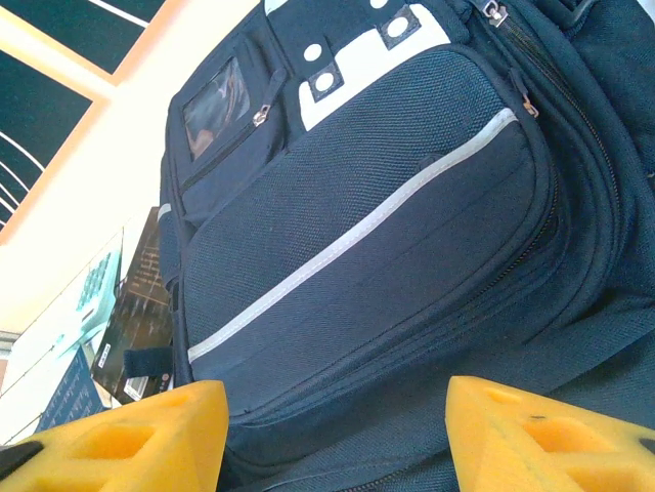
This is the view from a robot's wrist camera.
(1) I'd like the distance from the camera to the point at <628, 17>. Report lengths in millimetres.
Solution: Roughly 195 millimetres.
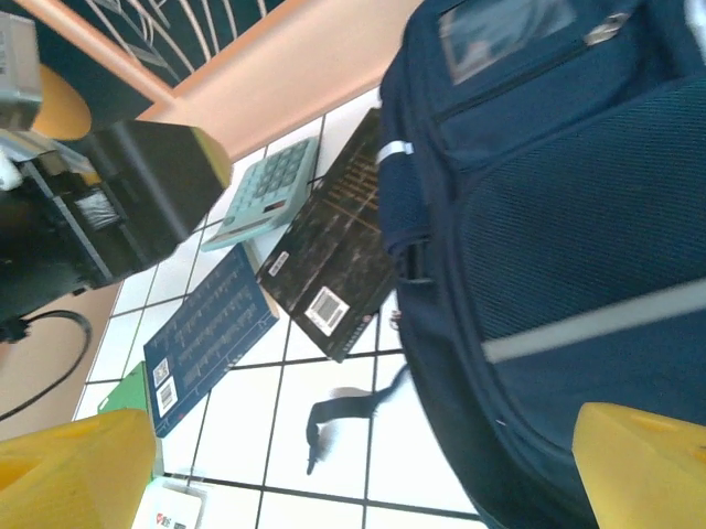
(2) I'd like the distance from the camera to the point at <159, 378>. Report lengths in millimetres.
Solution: Roughly 478 millimetres.
